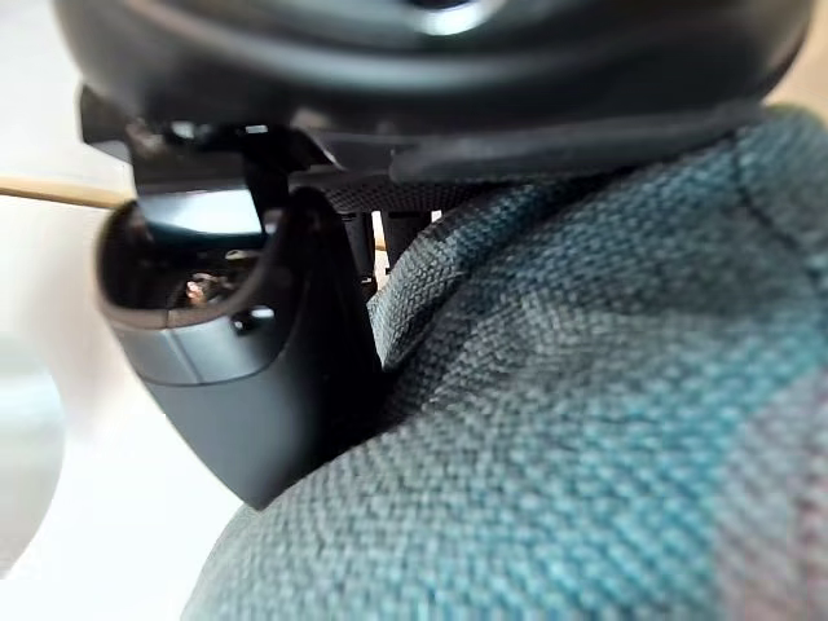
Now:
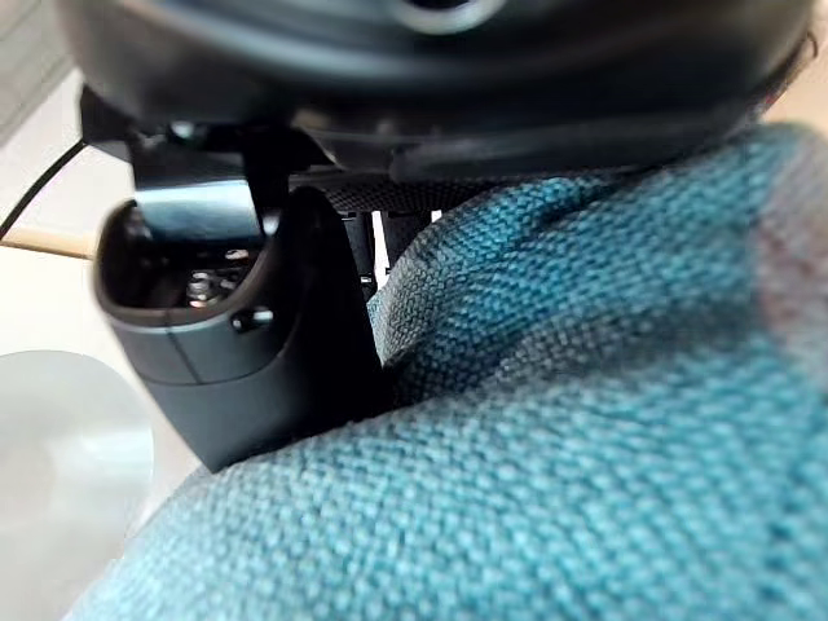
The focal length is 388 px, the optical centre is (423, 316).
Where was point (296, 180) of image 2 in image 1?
on the gripper
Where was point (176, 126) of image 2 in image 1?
on the gripper
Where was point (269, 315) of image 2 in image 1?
on the gripper
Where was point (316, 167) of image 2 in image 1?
on the gripper
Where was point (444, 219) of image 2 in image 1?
on the gripper
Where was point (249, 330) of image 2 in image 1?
on the gripper
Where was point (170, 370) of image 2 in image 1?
on the gripper
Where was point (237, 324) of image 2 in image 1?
on the gripper
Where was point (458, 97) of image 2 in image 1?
on the gripper
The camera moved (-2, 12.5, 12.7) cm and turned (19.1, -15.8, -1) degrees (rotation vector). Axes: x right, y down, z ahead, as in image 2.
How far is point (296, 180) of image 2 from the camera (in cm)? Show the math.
Same point in image 1: it moves with the camera, so can't triangulate
Estimated depth ≈ 7.0 cm
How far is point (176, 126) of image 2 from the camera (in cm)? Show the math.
Same point in image 1: it moves with the camera, so can't triangulate
Estimated depth ≈ 4.9 cm
